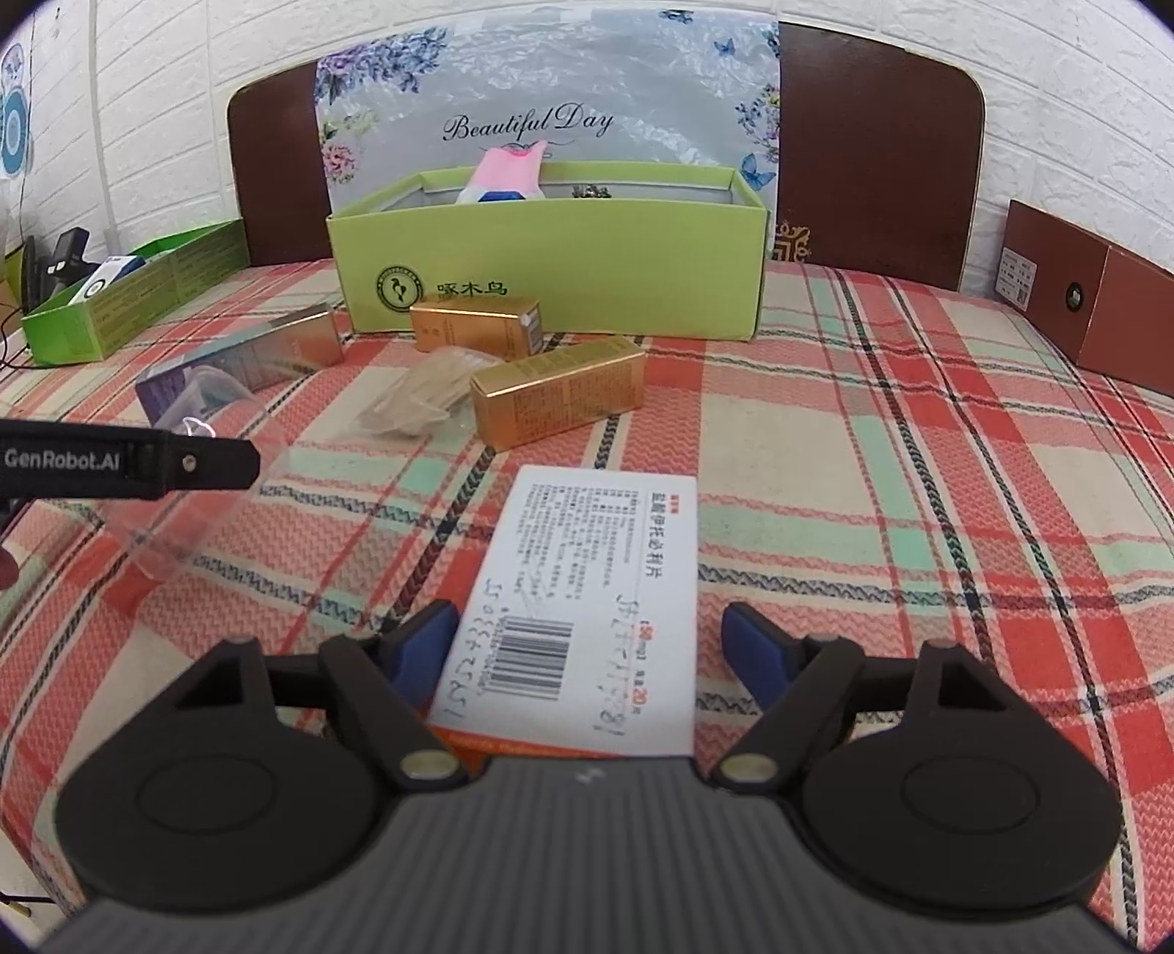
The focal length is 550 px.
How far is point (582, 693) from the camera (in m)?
0.12
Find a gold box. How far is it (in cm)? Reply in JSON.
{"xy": [495, 326], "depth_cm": 29.3}
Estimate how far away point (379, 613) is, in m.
0.17
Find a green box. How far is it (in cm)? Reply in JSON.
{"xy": [666, 256], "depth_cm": 29.0}
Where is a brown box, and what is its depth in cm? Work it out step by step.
Position in the image: (532, 398)
Edges: (476, 414), (644, 369)
Apparent size = √((644 - 476)² + (414 - 369)²) = 174 px
Physical size ≈ 8.0 cm
Distance from the camera = focal length · physical size / apparent size = 550 · 8.0 / 174 = 25.3 cm
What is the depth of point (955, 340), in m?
0.33
